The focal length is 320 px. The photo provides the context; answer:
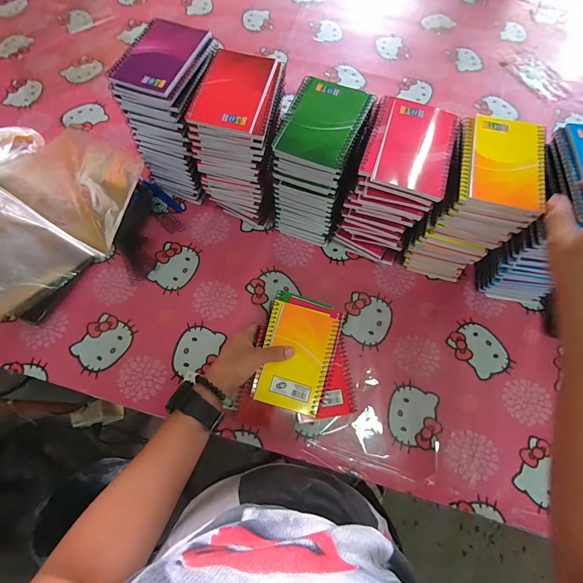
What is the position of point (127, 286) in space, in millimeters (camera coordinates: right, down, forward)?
(-260, -9, 514)

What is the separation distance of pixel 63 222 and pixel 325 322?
0.45 m

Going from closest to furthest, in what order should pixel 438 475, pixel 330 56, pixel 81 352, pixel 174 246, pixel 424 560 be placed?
pixel 438 475 < pixel 81 352 < pixel 174 246 < pixel 330 56 < pixel 424 560

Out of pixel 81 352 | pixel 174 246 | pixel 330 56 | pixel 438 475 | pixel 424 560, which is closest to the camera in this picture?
pixel 438 475

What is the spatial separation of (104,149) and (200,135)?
0.934ft

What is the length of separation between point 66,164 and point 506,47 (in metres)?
0.97

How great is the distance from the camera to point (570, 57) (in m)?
0.73

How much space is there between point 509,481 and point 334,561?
32.6cm

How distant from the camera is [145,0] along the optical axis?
30.82 inches

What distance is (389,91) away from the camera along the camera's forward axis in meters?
0.68

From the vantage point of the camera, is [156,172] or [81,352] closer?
[81,352]

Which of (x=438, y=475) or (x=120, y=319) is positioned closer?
(x=438, y=475)

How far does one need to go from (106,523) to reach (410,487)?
353 millimetres

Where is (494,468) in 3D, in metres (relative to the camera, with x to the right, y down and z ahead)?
(0.271, 0.236, 0.431)

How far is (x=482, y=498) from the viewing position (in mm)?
421

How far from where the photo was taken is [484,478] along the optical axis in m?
0.43

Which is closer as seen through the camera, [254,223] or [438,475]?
[438,475]

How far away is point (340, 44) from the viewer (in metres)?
0.73

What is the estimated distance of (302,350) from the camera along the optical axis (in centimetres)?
43.1

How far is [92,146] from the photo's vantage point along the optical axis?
58.6cm

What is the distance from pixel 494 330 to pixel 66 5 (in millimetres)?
1166

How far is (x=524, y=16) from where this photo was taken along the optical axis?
0.78 meters

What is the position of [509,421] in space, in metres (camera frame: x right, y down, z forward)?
(0.306, 0.181, 0.451)
